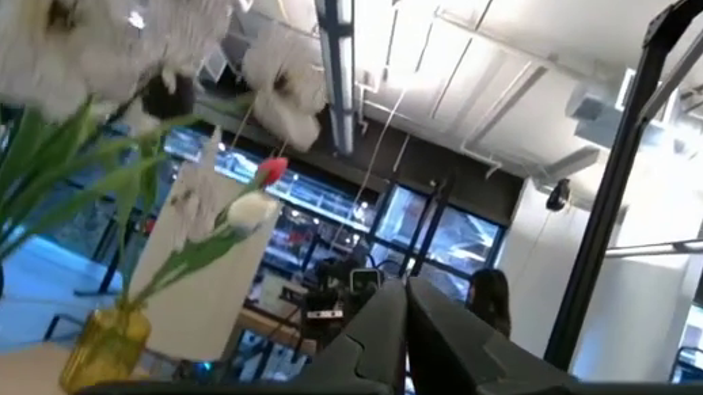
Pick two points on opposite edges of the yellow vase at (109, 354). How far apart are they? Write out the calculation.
Physical size ~ 5.8 cm
Edge pixels: (79, 340), (134, 367)
Apparent size = sqrt((134 - 79)**2 + (367 - 340)**2) = 61 px
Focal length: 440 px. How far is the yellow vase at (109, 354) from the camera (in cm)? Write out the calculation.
Distance from the camera = focal length * physical size / apparent size = 440 * 5.8 / 61 = 41.8 cm
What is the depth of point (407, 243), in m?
4.845
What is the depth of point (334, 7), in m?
2.295
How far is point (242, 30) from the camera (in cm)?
437.2
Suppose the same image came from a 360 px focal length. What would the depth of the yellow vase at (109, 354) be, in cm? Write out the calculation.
Distance from the camera = focal length * physical size / apparent size = 360 * 5.8 / 61 = 34.2 cm
